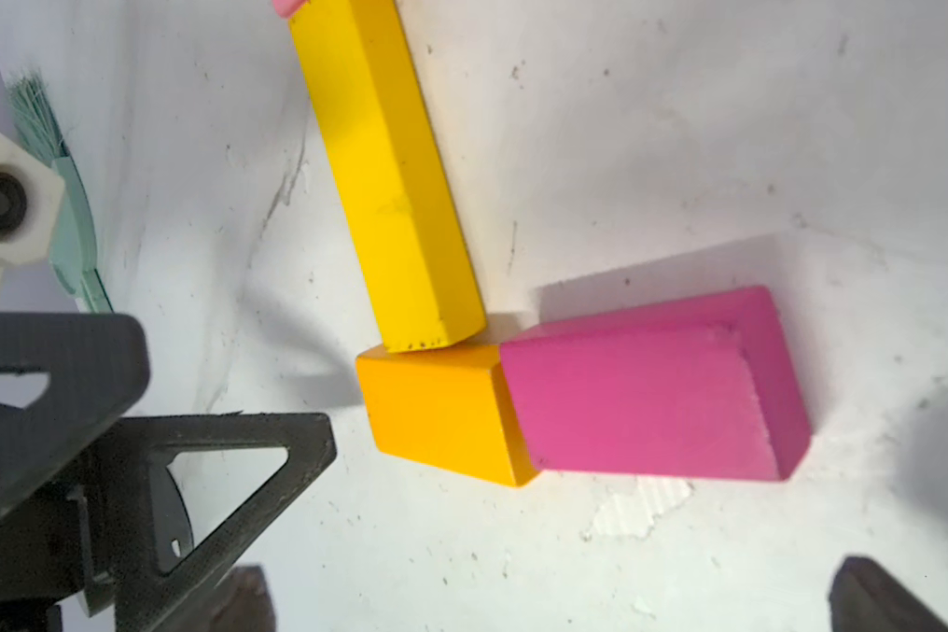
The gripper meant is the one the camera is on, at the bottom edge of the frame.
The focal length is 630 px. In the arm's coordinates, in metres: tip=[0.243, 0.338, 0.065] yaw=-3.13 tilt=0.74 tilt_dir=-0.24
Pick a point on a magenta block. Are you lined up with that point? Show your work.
Magenta block: at (660, 387)
Going straight down, the gripper lands at: (671, 482)
Error right in the image ≈ -0.004 m
Error up in the image ≈ 0.017 m
Image right, in the arm's axes = (cos(yaw), sin(yaw)) = (cos(-3.13), sin(-3.13)) = (-1.000, -0.012)
Image up, in the arm's axes = (-sin(yaw), cos(yaw)) = (0.012, -1.000)
Move = error right × image right + error up × image up = -0.004 × (-1.000, -0.012) + 0.017 × (0.012, -1.000) = (0.004, -0.017) m
New position = tip + move = (0.243, 0.338) + (0.004, -0.017) = (0.247, 0.321) m
Length of the move = √(0.004² + (-0.017)²) = 0.017 m
Lined up (within 0.02 m)? 0.017 < 0.02, so yes
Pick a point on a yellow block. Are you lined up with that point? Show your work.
Yellow block: at (348, 22)
Going straight down, the gripper lands at: (671, 482)
Error right in the image ≈ -0.093 m
Error up in the image ≈ 0.078 m
Image right, in the arm's axes = (cos(yaw), sin(yaw)) = (cos(-3.13), sin(-3.13)) = (-1.000, -0.012)
Image up, in the arm's axes = (-sin(yaw), cos(yaw)) = (0.012, -1.000)
Move = error right × image right + error up × image up = -0.093 × (-1.000, -0.012) + 0.078 × (0.012, -1.000) = (0.094, -0.077) m
New position = tip + move = (0.243, 0.338) + (0.094, -0.077) = (0.337, 0.261) m
Length of the move = √(0.094² + (-0.077)²) = 0.122 m
Lined up (within 0.02 m)? 0.122 ≥ 0.02, so no
